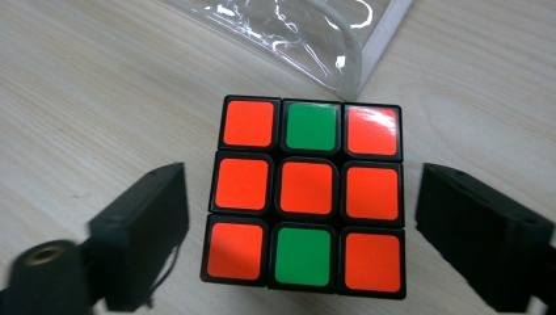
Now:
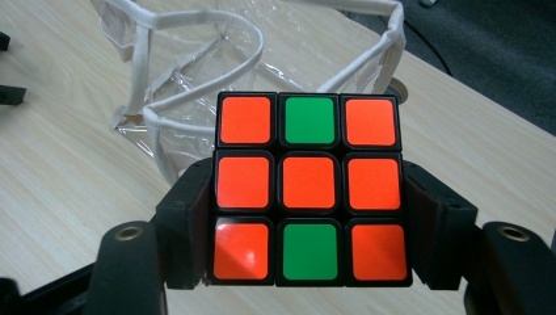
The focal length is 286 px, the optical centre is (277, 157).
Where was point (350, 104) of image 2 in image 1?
moved
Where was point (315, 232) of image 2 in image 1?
moved
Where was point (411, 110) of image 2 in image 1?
out of view
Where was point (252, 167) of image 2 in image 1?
moved
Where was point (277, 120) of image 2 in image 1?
moved
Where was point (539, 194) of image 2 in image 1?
out of view
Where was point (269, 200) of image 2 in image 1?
moved
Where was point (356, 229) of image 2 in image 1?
moved
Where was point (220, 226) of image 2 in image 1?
moved
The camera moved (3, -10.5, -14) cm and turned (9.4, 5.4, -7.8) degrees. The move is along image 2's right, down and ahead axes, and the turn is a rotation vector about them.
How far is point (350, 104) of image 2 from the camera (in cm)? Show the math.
Same point in image 1: it moved, so can't triangulate
Depth by eye ≈ 8.7 cm
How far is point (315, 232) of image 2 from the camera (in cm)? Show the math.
Same point in image 1: it moved, so can't triangulate
Depth by eye ≈ 7.8 cm
